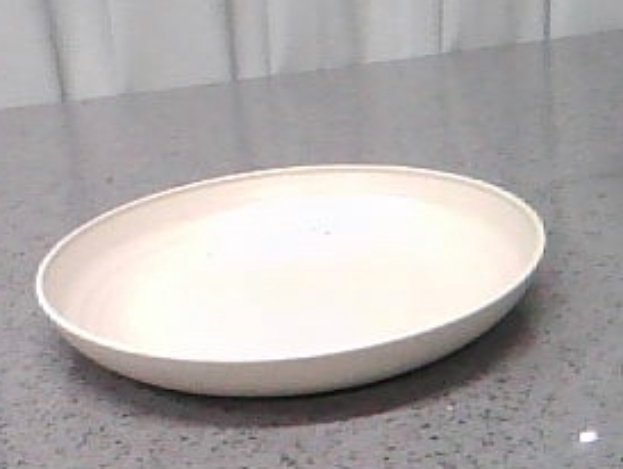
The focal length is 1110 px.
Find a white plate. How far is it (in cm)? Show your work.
Pixel: (314, 276)
Opposite edges: (40, 306), (540, 256)
Size in the image = √((540 − 40)² + (306 − 256)²) = 502 px
Actual size ≈ 18.3 cm
Depth = focal length × actual size ÷ size in the image = 1110 × 18.3 ÷ 502 = 40.5 cm
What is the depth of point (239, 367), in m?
0.355
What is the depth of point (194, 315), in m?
0.421
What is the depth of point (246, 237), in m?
0.493
